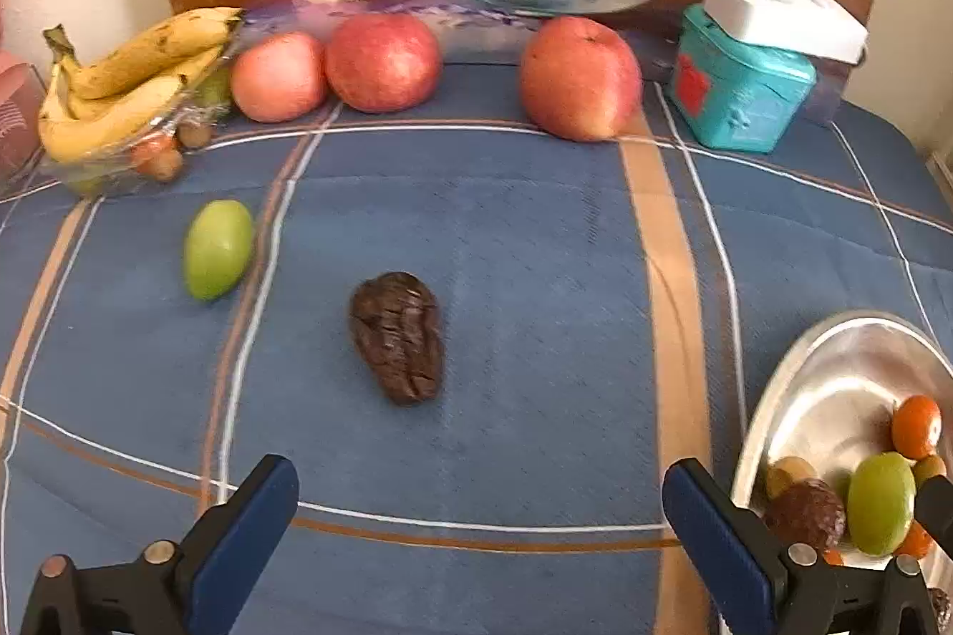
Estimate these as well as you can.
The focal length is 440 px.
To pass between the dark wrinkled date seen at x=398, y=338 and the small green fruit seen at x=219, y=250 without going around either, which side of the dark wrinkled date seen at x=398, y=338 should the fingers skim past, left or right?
left

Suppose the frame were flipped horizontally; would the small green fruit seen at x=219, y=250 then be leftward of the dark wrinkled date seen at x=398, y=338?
no

